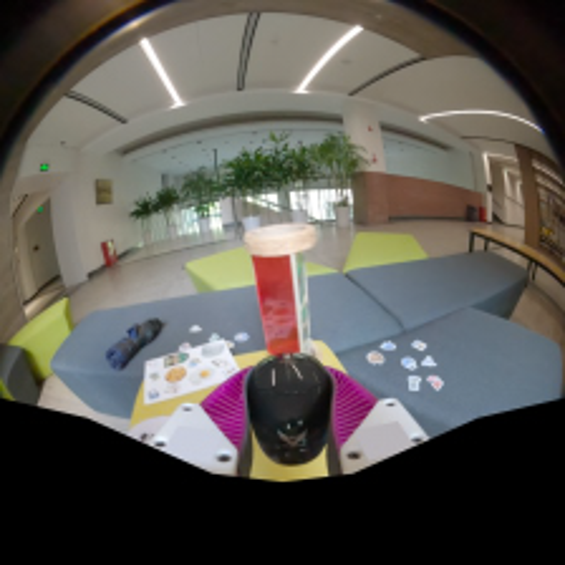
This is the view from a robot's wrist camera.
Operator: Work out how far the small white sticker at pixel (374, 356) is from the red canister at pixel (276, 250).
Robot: 34.2 cm.
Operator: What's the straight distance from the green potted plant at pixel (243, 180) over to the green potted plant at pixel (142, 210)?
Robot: 373.4 cm.
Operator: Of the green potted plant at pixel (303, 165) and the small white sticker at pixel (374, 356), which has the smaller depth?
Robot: The small white sticker.
